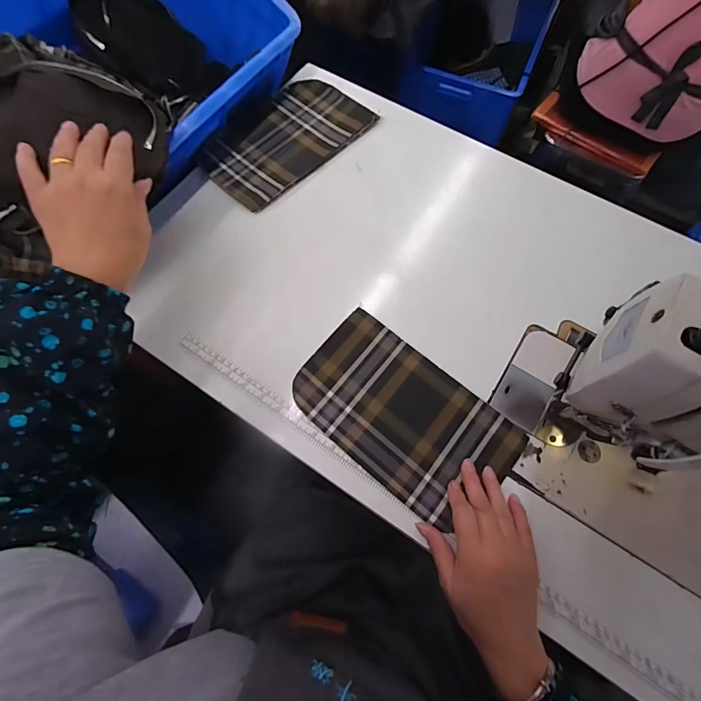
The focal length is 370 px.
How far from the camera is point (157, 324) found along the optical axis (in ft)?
1.492

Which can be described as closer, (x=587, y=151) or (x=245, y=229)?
(x=245, y=229)

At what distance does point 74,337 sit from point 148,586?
575 mm

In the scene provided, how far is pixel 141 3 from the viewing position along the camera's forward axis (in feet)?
1.988

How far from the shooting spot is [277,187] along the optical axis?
526 millimetres

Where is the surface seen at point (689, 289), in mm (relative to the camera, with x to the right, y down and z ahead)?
(213, -38, 234)

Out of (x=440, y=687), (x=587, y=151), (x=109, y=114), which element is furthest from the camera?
(x=587, y=151)

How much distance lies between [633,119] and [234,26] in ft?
2.818

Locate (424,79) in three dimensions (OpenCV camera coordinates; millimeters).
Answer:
(200, -729, 996)

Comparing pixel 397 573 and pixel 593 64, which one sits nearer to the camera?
pixel 397 573

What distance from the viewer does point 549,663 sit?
1.066 feet

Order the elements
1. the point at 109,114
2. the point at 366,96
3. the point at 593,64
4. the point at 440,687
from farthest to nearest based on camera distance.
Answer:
the point at 593,64, the point at 366,96, the point at 440,687, the point at 109,114

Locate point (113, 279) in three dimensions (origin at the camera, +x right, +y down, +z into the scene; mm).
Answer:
(-207, -62, 323)

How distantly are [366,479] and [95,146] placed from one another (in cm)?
41.1

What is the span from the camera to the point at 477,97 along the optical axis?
1004mm

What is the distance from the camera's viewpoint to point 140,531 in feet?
2.258

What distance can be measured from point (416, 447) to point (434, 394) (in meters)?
0.066

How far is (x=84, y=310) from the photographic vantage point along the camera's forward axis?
297 mm

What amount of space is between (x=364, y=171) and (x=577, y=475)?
48.0 cm

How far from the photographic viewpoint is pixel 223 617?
48.4cm

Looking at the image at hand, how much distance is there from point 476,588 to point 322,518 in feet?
0.892

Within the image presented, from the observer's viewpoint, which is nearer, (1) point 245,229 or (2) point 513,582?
(2) point 513,582

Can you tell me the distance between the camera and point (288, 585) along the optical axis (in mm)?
509
